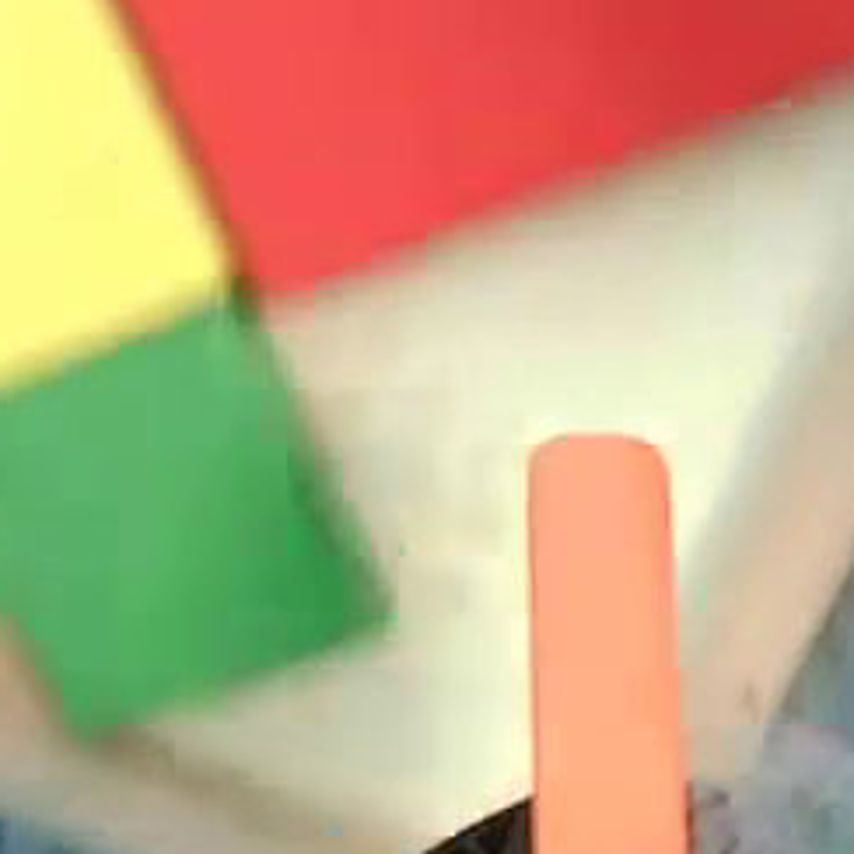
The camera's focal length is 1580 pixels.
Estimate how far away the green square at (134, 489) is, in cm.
15.3
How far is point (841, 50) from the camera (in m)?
0.130
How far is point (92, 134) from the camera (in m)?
0.137
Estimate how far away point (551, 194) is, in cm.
13.6
